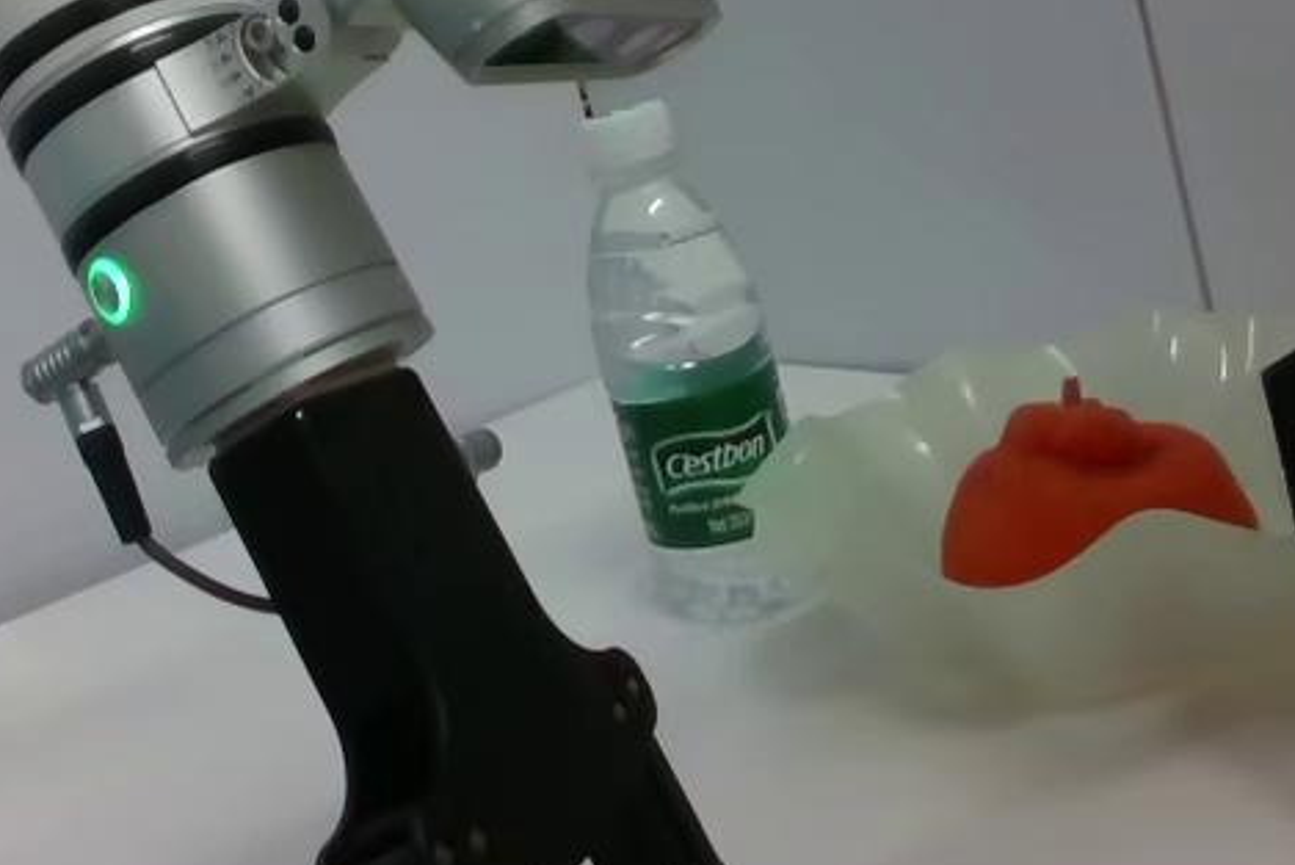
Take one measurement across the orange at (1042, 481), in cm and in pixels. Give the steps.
Real size ≈ 7.5 cm
Opposite edges: (947, 505), (1207, 442)
Size in pixels = √((1207 − 947)² + (505 − 442)²) = 268 px
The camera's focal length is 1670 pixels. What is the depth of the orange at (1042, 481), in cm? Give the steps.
Distance = focal length × real size ÷ size in pixels = 1670 × 7.5 ÷ 268 = 46.7 cm
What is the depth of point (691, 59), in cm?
89.2
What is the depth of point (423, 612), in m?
0.305
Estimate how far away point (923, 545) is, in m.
0.542
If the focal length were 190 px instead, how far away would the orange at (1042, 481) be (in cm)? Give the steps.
Distance = focal length × real size ÷ size in pixels = 190 × 7.5 ÷ 268 = 5.3 cm
